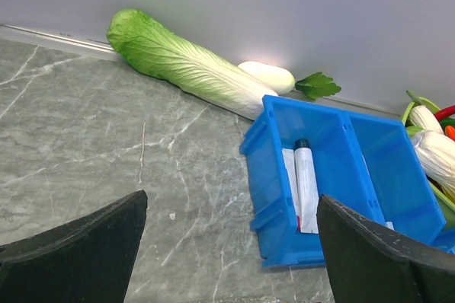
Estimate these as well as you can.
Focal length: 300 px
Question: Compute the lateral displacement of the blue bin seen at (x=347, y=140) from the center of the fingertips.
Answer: 172 mm right.

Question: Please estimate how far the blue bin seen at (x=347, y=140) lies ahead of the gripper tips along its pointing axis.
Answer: Estimated 257 mm.

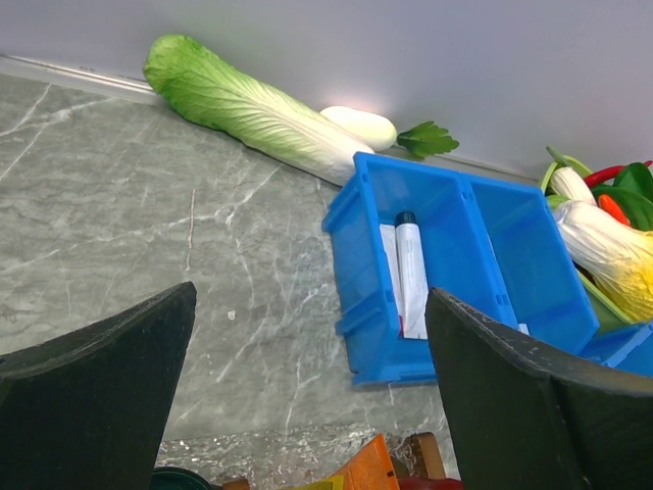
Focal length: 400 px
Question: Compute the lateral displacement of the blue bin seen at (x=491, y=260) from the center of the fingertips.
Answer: 192 mm right.

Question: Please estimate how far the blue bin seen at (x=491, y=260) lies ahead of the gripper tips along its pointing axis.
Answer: Estimated 197 mm.

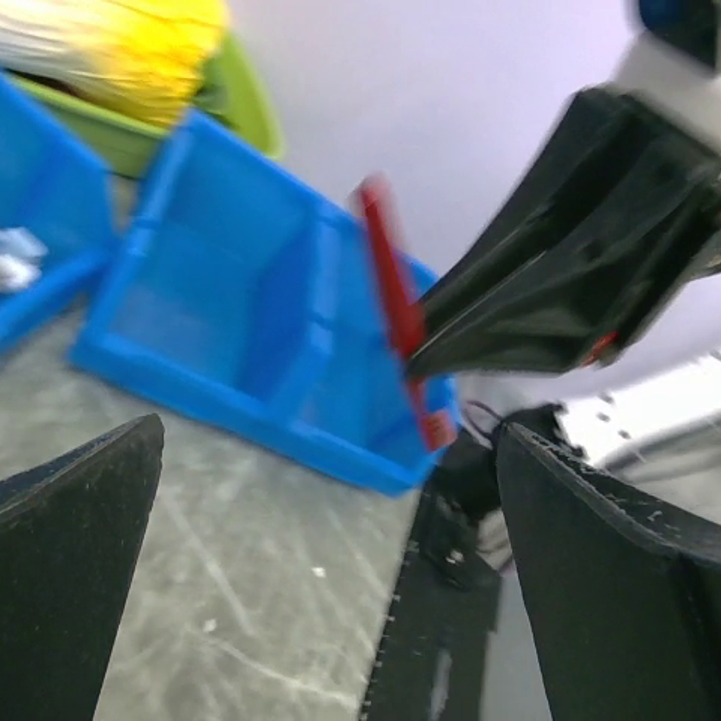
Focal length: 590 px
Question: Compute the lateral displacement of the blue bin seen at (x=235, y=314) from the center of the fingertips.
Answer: 110 mm left.

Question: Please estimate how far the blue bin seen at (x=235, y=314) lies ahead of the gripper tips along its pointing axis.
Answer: Estimated 315 mm.

